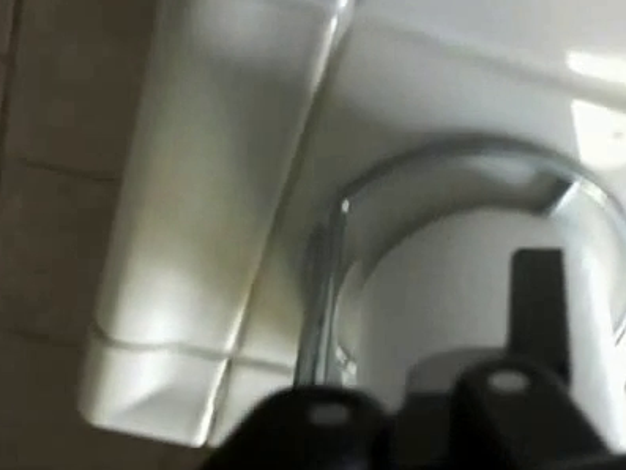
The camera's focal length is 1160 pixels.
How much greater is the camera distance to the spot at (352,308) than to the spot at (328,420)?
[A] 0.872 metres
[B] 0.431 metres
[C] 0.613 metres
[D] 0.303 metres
[D]

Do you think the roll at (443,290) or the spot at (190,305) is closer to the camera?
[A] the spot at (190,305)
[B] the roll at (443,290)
[B]

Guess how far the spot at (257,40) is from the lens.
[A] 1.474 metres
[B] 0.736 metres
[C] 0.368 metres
[C]

